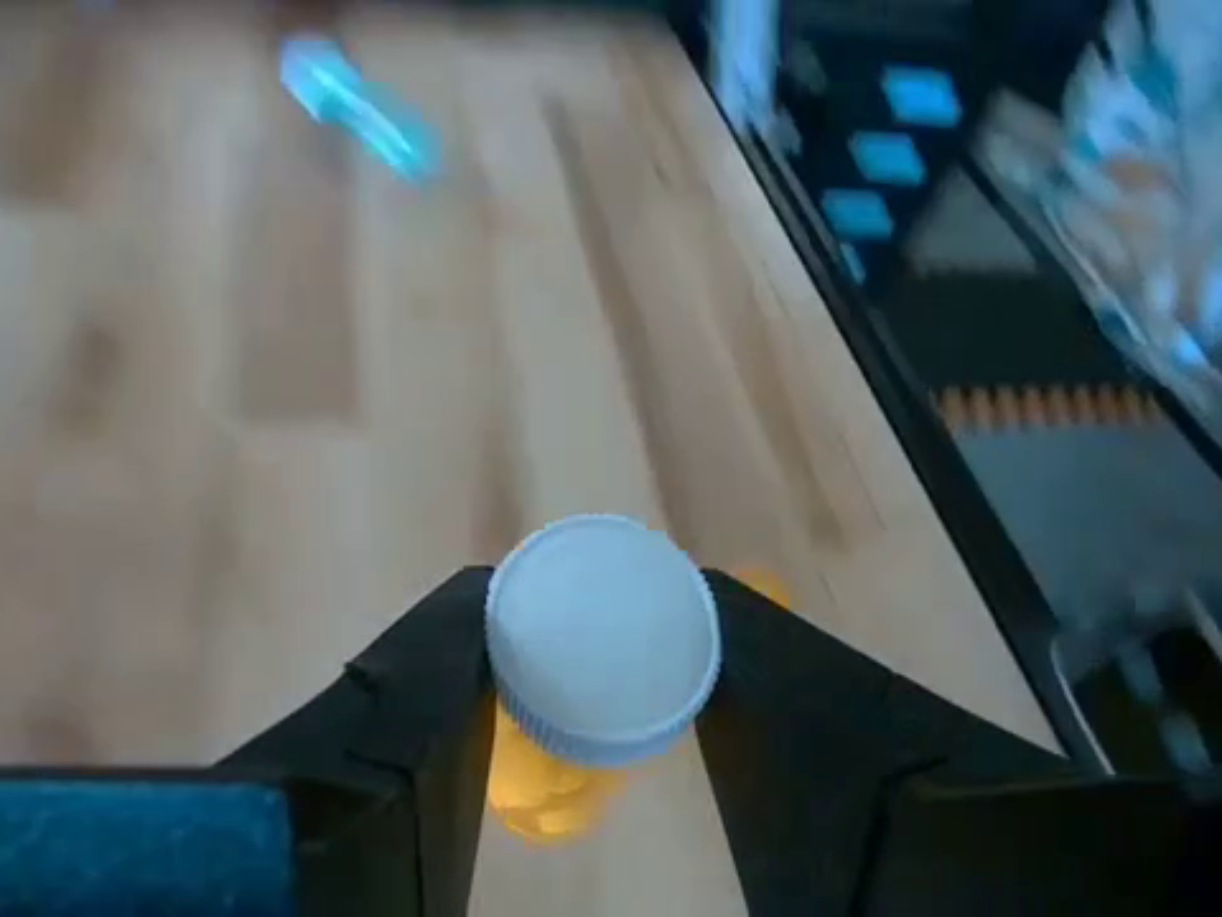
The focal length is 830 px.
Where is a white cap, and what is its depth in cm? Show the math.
Pixel: (602, 607)
Edge pixels: (603, 515), (603, 765)
Span in the image = 765 - 515 = 250 px
Actual span ≈ 2.7 cm
Distance = focal length * actual span / span in the image = 830 * 2.7 / 250 = 9.0 cm
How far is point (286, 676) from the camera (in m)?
0.20
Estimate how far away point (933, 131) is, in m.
0.54
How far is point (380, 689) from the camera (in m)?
0.07
